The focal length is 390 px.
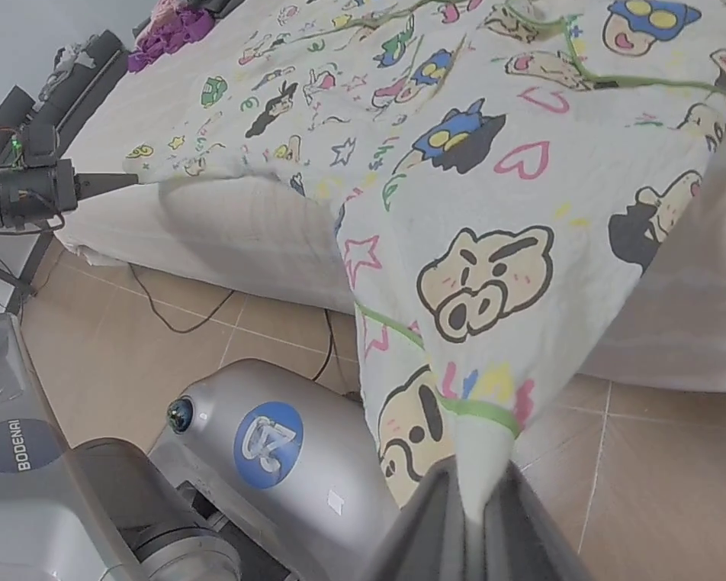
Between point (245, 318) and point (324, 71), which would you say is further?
point (245, 318)

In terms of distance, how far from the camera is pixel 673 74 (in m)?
0.135

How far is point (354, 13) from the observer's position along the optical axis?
14.76 inches

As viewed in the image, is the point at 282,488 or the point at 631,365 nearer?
the point at 631,365

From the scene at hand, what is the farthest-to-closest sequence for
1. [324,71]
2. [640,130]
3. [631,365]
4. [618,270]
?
1. [324,71]
2. [631,365]
3. [640,130]
4. [618,270]

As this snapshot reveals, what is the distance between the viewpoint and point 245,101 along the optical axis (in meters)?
0.405

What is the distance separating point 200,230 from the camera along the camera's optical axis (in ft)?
1.458

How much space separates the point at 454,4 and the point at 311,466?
1.449 feet

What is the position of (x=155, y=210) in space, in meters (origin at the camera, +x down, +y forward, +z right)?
(-0.093, 0.475, -0.262)

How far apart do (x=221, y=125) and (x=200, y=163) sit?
0.157 ft

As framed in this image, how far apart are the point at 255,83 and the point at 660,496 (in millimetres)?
707

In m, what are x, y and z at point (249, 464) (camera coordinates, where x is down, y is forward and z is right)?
(0.190, 0.426, -0.130)

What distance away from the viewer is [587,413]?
47.5 centimetres

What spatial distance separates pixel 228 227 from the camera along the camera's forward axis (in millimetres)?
401

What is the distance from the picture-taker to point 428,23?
0.281 metres

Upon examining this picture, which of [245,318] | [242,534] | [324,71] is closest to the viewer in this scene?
[324,71]

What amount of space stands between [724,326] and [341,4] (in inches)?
20.46

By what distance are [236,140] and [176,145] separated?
0.139 metres

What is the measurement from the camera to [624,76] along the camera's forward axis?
0.147m

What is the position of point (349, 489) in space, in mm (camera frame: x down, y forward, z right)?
(188, 362, -18)

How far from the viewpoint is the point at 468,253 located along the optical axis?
4.65 inches

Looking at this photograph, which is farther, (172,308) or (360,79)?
(172,308)

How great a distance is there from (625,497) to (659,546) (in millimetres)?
79
